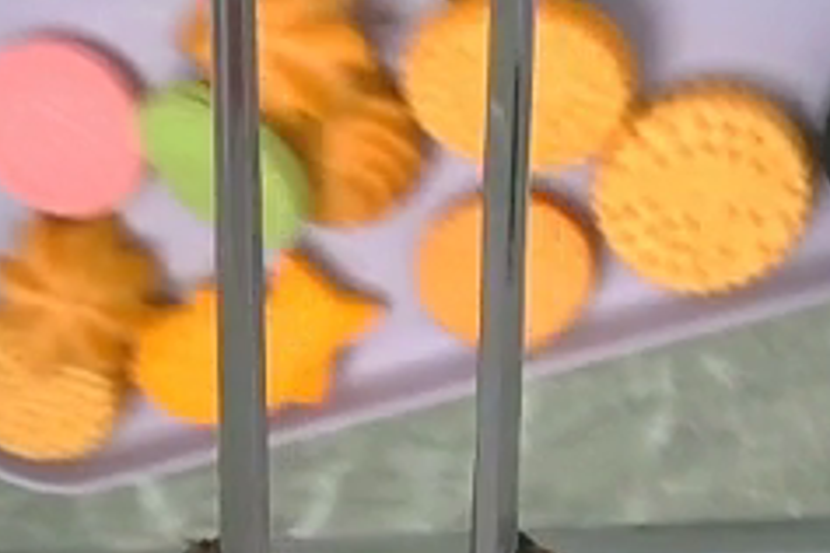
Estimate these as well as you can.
Query: Can you tell me if the golden cookie located at (47,414) is right or left of the orange cookie located at (709,187) in this shot?
Result: Left.
Query: Along the horizontal axis of the image, is the orange cookie located at (709,187) left or right of the pink cookie located at (54,117)?
Result: Right.
Query: Is the orange cookie located at (709,187) slimmer than 7 cm?
Result: Yes.
Query: To head to the pink cookie located at (54,117), should the golden cookie located at (47,414) move down or up in the image?
Result: Up.
Query: Take the orange cookie located at (709,187) as the reference point: in the frame, is the golden cookie located at (47,414) up or down from it?
Result: Down.
